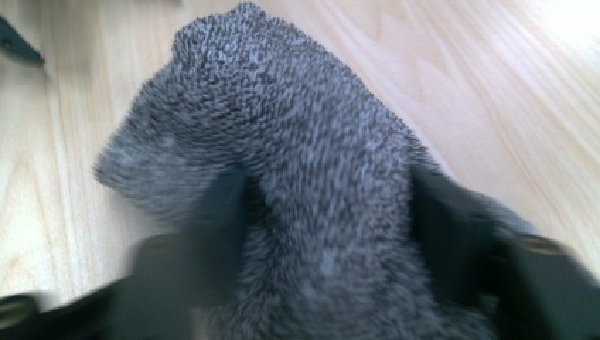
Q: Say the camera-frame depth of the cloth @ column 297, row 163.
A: About 8.7 centimetres.
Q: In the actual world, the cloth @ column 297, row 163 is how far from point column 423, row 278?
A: About 4.6 centimetres.
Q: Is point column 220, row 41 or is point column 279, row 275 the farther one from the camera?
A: Point column 220, row 41.
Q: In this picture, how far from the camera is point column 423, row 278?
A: About 8.1 centimetres.
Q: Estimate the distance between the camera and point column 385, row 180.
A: About 8.6 centimetres.
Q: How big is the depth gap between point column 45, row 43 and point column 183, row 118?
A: About 5.6 centimetres.
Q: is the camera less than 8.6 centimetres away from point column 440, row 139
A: No.
